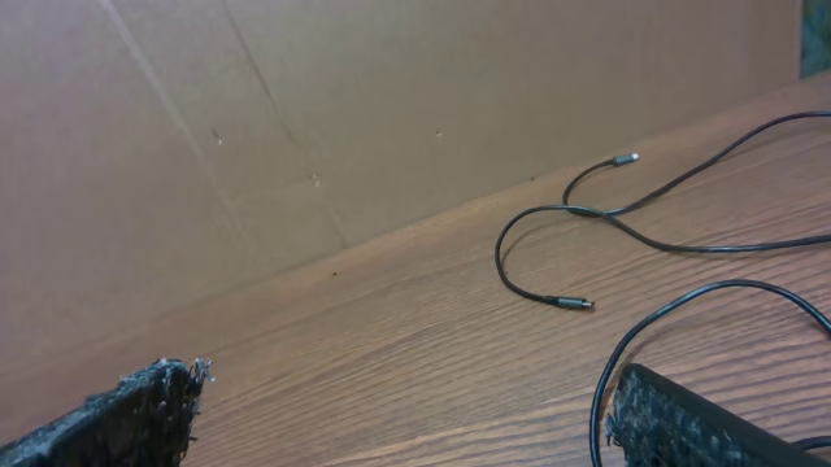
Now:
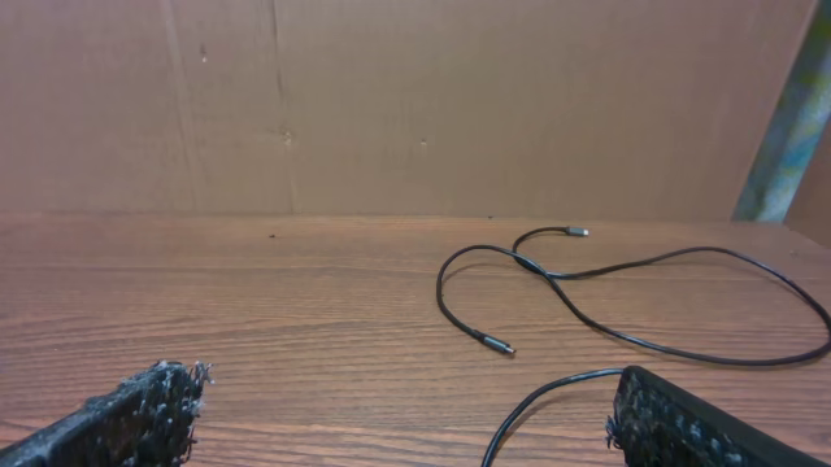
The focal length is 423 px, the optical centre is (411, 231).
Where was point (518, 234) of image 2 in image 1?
[565, 184]
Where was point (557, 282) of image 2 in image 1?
[619, 218]
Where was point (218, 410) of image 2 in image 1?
[330, 449]
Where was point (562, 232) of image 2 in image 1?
[610, 165]
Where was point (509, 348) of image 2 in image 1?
[586, 302]
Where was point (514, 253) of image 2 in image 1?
[566, 205]
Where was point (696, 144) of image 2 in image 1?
[724, 16]
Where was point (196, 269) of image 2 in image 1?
[278, 327]
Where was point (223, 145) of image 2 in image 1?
[265, 209]
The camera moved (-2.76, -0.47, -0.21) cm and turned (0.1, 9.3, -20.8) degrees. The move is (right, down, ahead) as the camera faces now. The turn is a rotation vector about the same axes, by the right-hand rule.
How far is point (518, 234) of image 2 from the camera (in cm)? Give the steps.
In image 1: (565, 184)
Lens distortion: small
With the camera's turn undone = (565, 184) rotated by (-0.1, -9.3, 20.8) degrees = (498, 230)
Disparity in x = 498 - 518 = -20 px
Pixels from centre = 498 - 411 = 87 px
Depth = (focal length · move right - pixels from centre · move ahead) / disparity = (423 · (-2.76) - 87 · (-0.21)) / (-20) = (-1167.48 - (-18.27)) / (-20) = -1149.21 / (-20) = 57.5 cm
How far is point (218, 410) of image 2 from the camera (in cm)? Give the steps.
In image 1: (330, 449)
Lens distortion: small
With the camera's turn undone = (330, 449) rotated by (-0.1, -9.3, 20.8) degrees = (179, 405)
Disparity in x = 179 - 218 = -39 px
Pixels from centre = 179 - 411 = -232 px
Depth = (focal length · move right - pixels from centre · move ahead) / disparity = (423 · (-2.76) - (-232) · (-0.21)) / (-39) = (-1167.48 - 48.72) / (-39) = -1216.2 / (-39) = 31.2 cm
